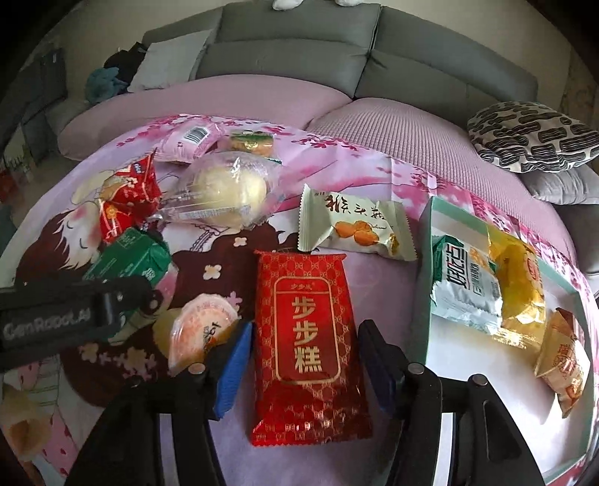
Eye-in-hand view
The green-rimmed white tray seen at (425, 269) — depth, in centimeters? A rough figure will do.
13
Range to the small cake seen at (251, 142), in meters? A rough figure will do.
0.21
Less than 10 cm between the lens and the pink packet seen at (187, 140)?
No.
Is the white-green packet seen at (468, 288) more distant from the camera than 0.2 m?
No.
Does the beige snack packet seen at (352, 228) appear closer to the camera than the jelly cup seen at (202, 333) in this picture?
No.
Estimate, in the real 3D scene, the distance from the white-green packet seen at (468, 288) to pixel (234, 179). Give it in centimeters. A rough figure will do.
16
